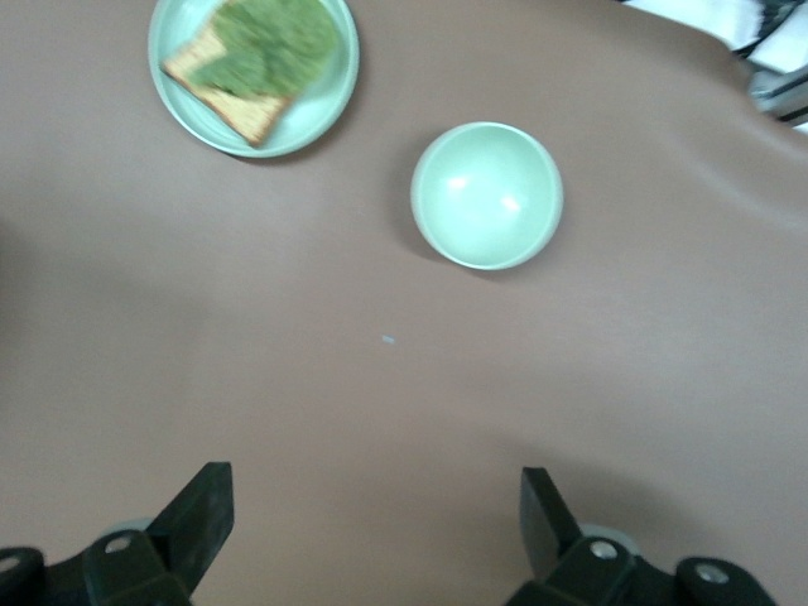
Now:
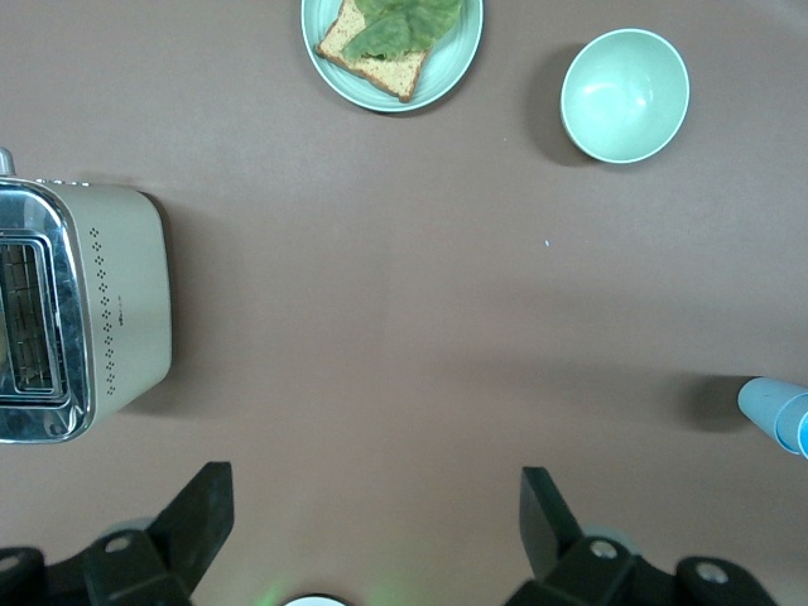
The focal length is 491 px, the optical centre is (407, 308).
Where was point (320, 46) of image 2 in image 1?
[165, 62]
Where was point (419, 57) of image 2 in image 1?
[277, 103]
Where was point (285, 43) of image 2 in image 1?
[137, 54]
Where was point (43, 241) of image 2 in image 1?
out of view
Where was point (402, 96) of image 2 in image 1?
[249, 140]
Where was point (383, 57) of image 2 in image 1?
[230, 91]
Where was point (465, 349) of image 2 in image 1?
[271, 440]
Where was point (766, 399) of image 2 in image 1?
hidden
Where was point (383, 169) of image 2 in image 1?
[216, 215]
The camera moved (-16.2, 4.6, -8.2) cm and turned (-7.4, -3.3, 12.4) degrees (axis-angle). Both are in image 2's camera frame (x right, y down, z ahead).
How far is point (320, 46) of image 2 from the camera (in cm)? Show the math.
Same point in image 1: (165, 62)
Lens distortion: small
Corrected for the turn = (165, 62) rotated by (7.4, 3.3, -12.4) degrees = (129, 45)
Parallax in x = 129 - 320 = -191 px
Pixels from centre = 129 - 407 = -278 px
Depth = (focal length * move right - pixels from centre * move ahead) / parallax = (491 * (-16.2) - (-278) * (-8.2)) / (-191) = (-7954.2 - 2279.6) / (-191) = -10233.8 / (-191) = 53.6 cm
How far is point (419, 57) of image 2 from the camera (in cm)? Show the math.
Same point in image 1: (277, 103)
Lens distortion: small
Corrected for the turn = (277, 103) rotated by (7.4, 3.3, -12.4) degrees = (250, 61)
Parallax in x = 250 - 419 = -169 px
Pixels from centre = 250 - 407 = -157 px
Depth = (focal length * move right - pixels from centre * move ahead) / parallax = (491 * (-16.2) - (-157) * (-8.2)) / (-169) = (-7954.2 - 1287.4) / (-169) = -9241.6 / (-169) = 54.7 cm
